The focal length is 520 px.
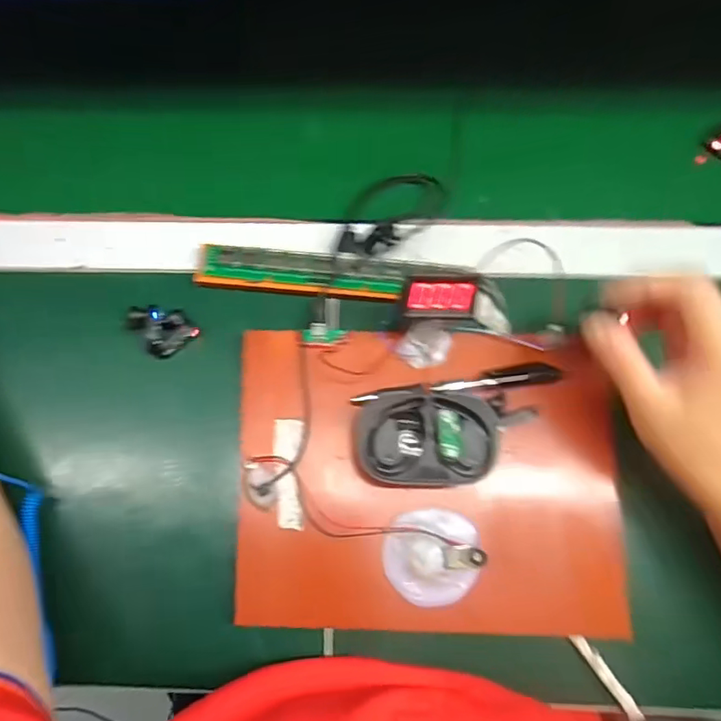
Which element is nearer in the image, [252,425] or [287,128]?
[252,425]

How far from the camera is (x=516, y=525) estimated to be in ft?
1.22

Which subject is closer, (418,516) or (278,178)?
(418,516)

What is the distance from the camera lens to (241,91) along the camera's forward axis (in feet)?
1.68

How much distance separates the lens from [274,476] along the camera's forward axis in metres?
0.34

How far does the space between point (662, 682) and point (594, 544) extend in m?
0.15

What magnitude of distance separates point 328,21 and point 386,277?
0.28 metres

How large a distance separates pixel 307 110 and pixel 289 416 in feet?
1.08

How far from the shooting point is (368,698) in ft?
0.91

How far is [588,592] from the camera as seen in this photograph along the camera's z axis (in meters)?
0.35

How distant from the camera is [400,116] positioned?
0.54 m

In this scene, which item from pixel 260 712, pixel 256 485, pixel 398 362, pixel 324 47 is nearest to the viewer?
pixel 260 712

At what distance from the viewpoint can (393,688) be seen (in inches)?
11.29

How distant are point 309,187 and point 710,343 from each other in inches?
14.74

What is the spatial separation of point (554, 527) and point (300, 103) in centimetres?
43.8

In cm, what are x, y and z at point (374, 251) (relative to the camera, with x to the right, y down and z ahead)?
(0.6, -7.6, 39.1)

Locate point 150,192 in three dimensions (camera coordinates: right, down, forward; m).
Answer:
(-0.214, -0.166, 0.514)

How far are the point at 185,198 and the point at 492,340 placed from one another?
1.116 feet

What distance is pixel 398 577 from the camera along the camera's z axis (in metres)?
0.33

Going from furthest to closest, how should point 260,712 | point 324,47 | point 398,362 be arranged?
point 324,47, point 398,362, point 260,712

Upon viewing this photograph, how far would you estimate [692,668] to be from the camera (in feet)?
1.28

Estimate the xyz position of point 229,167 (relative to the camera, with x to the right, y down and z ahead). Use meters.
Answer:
(-0.135, -0.190, 0.530)

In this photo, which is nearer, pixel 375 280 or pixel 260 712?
pixel 260 712
